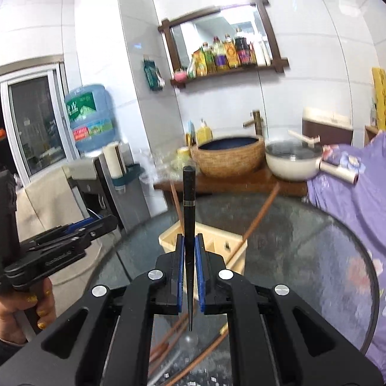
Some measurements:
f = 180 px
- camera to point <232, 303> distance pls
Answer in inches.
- About 2.5in.
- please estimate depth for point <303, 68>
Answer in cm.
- About 73.5cm.
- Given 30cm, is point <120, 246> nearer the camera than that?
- No.
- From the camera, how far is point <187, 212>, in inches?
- About 4.1in.
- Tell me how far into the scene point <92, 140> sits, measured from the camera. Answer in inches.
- About 34.6in.
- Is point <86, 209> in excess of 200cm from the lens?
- No.
